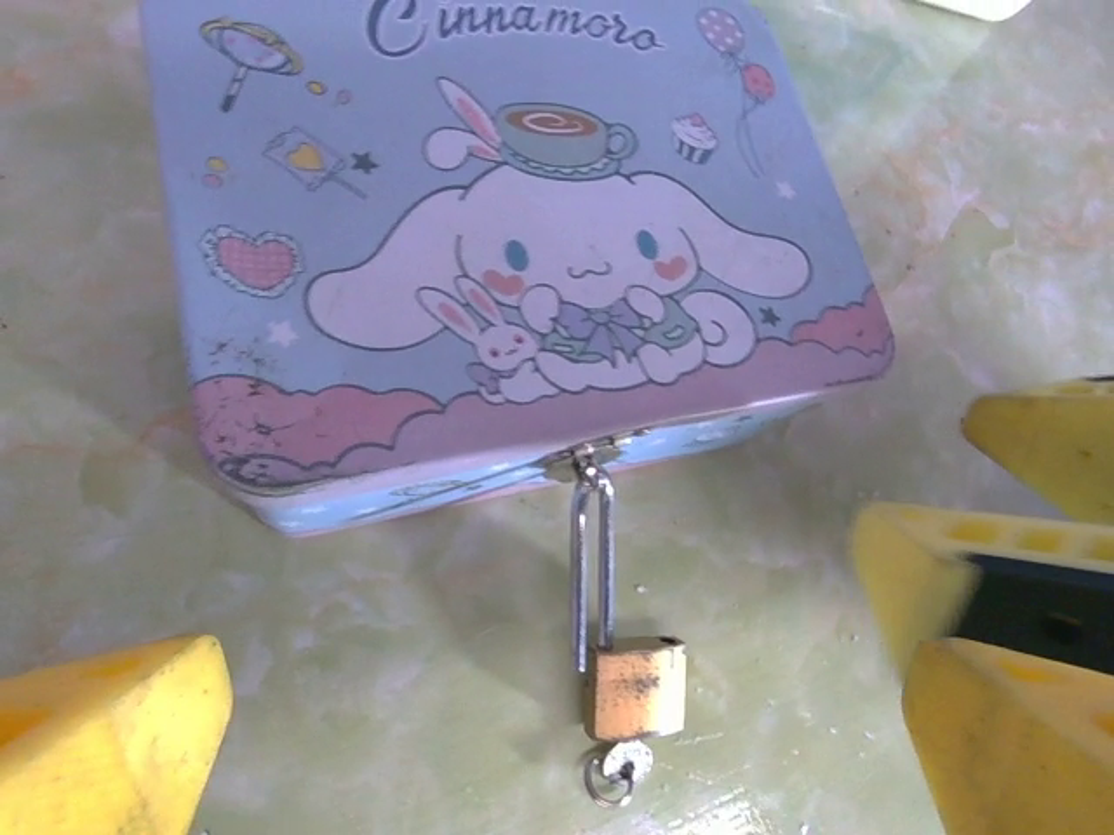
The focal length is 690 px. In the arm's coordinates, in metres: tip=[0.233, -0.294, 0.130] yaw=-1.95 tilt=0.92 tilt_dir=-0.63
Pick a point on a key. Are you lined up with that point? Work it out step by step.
Key: at (618, 769)
Where the gripper would land if lowered straight down: (439, 655)
Error right in the image ≈ 0.055 m
Error up in the image ≈ -0.031 m
Image right, in the arm's axes = (cos(yaw), sin(yaw)) = (cos(-1.95), sin(-1.95)) = (-0.370, -0.929)
Image up, in the arm's axes = (-sin(yaw), cos(yaw)) = (0.929, -0.370)
Move = error right × image right + error up × image up = 0.055 × (-0.370, -0.929) + (-0.031) × (0.929, -0.370) = (-0.049, -0.040) m
Target = tip + move = (0.233, -0.294) + (-0.049, -0.040) = (0.184, -0.334) m
Length of the move = √((-0.049)² + (-0.040)²) = 0.063 m
Lined up (within 0.02 m)? 0.063 ≥ 0.02, so no
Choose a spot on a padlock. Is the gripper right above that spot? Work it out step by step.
Padlock: at (634, 689)
Where the gripper would land if lowered straight down: (439, 655)
Error right in the image ≈ 0.055 m
Error up in the image ≈ -0.008 m
Image right, in the arm's axes = (cos(yaw), sin(yaw)) = (cos(-1.95), sin(-1.95)) = (-0.370, -0.929)
Image up, in the arm's axes = (-sin(yaw), cos(yaw)) = (0.929, -0.370)
Move = error right × image right + error up × image up = 0.055 × (-0.370, -0.929) + (-0.008) × (0.929, -0.370) = (-0.028, -0.048) m
Target = tip + move = (0.233, -0.294) + (-0.028, -0.048) = (0.205, -0.342) m
Length of the move = √((-0.028)² + (-0.048)²) = 0.056 m
Lined up (within 0.02 m)? 0.056 ≥ 0.02, so no
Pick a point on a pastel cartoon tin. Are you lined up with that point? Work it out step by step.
Pastel cartoon tin: at (523, 244)
Where the gripper would land if lowered straight down: (439, 655)
Error right in the image ≈ 0.000 m
Error up in the image ≈ 0.091 m
Image right, in the arm's axes = (cos(yaw), sin(yaw)) = (cos(-1.95), sin(-1.95)) = (-0.370, -0.929)
Image up, in the arm's axes = (-sin(yaw), cos(yaw)) = (0.929, -0.370)
Move = error right × image right + error up × image up = 0.000 × (-0.370, -0.929) + 0.091 × (0.929, -0.370) = (0.085, -0.034) m
Target = tip + move = (0.233, -0.294) + (0.085, -0.034) = (0.318, -0.328) m
Length of the move = √(0.085² + (-0.034)²) = 0.092 m
Lined up (within 0.02 m)? 0.092 ≥ 0.02, so no
